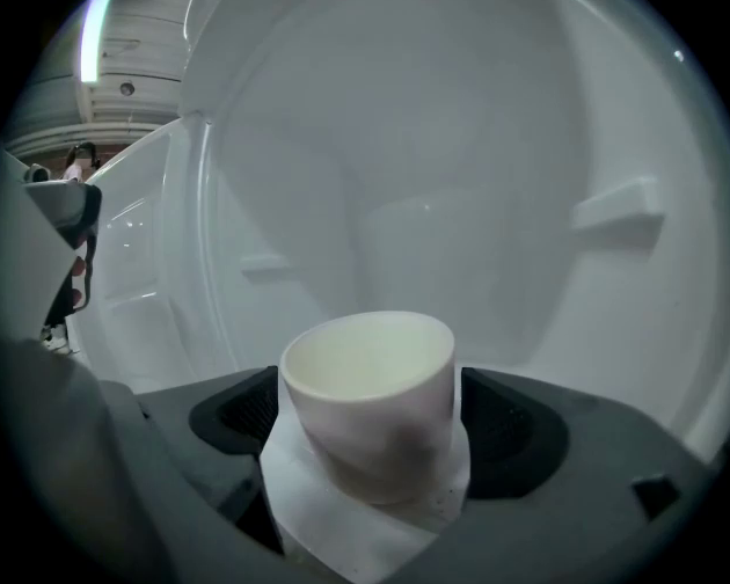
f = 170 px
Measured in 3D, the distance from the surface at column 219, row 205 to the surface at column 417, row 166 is 22.2 centimetres.
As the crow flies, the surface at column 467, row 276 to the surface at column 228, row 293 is 25.6 centimetres.
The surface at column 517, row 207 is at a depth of 13.8 centimetres.
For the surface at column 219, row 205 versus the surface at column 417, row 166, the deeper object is the surface at column 417, row 166.
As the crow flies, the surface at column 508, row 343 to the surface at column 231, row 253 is 32.0 centimetres.
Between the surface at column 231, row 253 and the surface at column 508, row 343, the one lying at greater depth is the surface at column 508, row 343.
